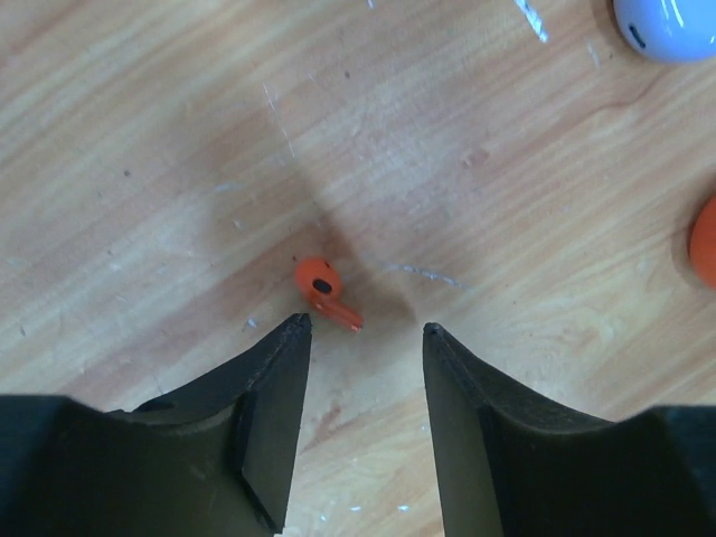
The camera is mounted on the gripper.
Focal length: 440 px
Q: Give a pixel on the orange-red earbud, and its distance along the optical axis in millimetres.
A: (x=319, y=282), 147 mm
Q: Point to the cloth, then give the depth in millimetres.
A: No cloth in view
